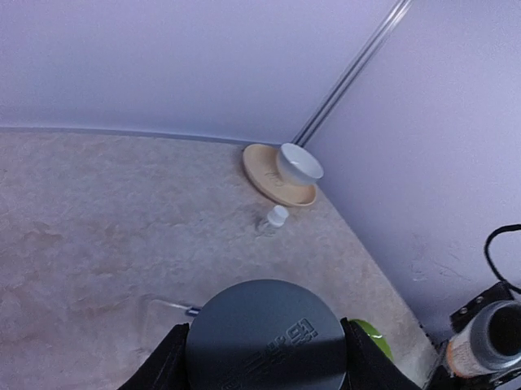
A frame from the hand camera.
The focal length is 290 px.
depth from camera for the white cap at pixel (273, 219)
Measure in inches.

The camera is separated from the white cap at pixel (273, 219) by 19.5 in.

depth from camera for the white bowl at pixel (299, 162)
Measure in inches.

The camera is separated from the white bowl at pixel (299, 162) by 27.0 in.

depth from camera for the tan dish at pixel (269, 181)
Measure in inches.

The camera is separated from the tan dish at pixel (269, 181) by 25.7 in.

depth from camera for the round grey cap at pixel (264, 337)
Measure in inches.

The camera is separated from the round grey cap at pixel (264, 337) by 3.0 in.

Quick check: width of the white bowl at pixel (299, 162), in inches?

The real width of the white bowl at pixel (299, 162) is roughly 4.5 in.

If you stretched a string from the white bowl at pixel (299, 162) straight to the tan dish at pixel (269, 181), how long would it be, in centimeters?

As the crow flies, the white bowl at pixel (299, 162) to the tan dish at pixel (269, 181) is 9.3 cm.

